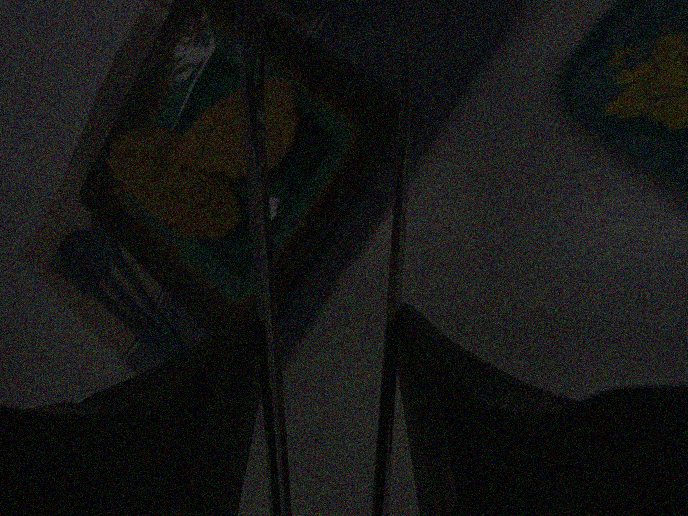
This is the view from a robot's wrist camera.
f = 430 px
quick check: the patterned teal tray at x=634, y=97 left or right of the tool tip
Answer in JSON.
{"result": "right"}

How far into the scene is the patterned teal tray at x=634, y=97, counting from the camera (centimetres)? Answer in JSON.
{"result_cm": 22.8}

